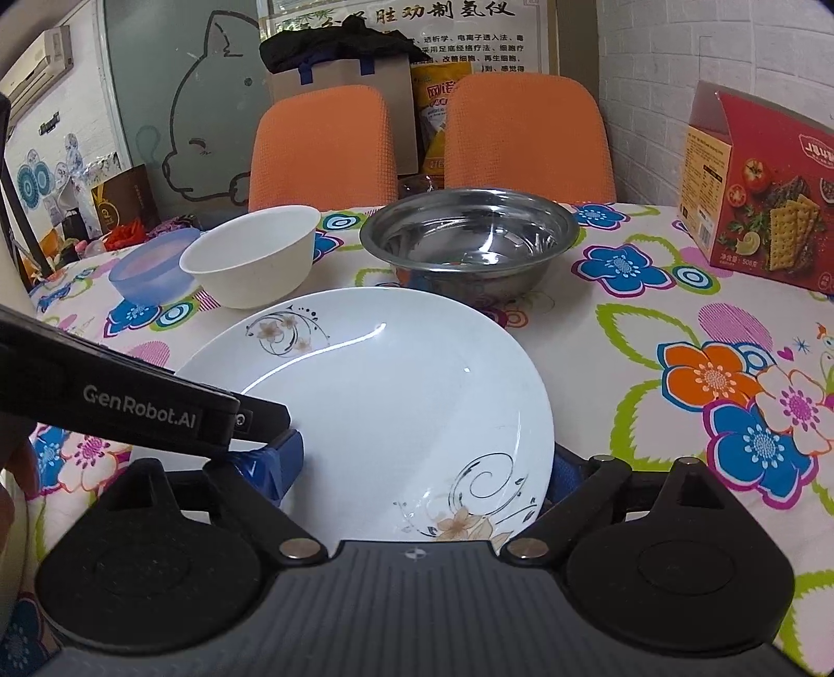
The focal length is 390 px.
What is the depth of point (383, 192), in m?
0.752
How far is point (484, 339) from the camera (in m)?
0.159
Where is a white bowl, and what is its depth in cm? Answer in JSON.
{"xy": [261, 268], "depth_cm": 23.6}
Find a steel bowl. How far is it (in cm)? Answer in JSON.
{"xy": [479, 248], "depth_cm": 27.6}
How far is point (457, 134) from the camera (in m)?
0.729
